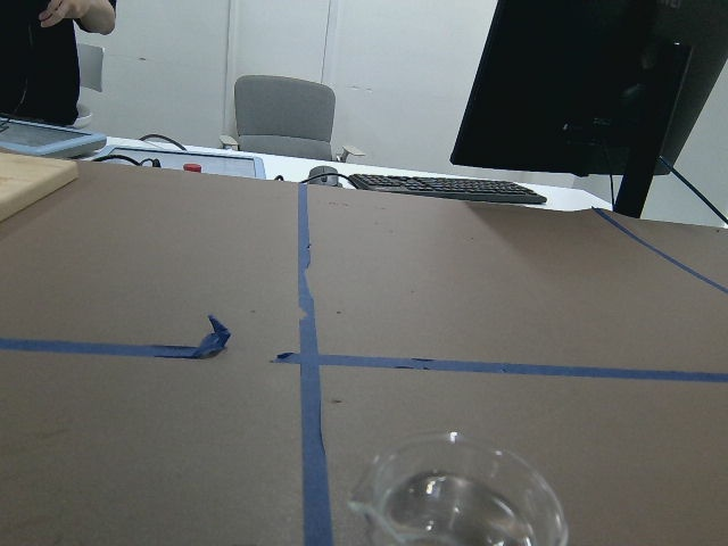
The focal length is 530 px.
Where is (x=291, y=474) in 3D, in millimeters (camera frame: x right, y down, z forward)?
(-30, 82, 212)

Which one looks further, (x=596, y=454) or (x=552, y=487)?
(x=596, y=454)

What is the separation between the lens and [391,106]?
2.489 meters

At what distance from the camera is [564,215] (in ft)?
2.292

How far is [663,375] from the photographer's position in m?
0.331

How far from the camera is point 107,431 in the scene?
0.720ft

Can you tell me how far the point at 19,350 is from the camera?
0.858 feet

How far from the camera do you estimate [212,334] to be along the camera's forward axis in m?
0.298

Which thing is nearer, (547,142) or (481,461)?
(481,461)

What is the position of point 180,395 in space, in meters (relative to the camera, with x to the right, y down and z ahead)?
(-0.087, 0.059, 0.248)

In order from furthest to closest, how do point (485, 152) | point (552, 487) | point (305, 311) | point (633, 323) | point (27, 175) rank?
point (485, 152) → point (27, 175) → point (633, 323) → point (305, 311) → point (552, 487)

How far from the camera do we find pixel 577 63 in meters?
0.727

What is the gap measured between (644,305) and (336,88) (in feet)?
7.204

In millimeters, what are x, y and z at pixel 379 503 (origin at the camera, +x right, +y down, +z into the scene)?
(5, 90, 204)

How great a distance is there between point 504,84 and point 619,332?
43.1 cm

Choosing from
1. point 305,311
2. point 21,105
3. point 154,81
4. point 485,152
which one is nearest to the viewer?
point 305,311

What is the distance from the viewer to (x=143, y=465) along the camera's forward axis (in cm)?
20.5

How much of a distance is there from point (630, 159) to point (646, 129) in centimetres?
4.7

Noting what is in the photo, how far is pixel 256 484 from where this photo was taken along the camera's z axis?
0.672 ft

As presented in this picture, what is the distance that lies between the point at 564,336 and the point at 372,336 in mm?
139

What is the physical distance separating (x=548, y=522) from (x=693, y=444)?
0.376ft

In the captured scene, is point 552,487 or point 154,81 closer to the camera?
point 552,487

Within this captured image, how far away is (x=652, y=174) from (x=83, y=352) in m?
0.778
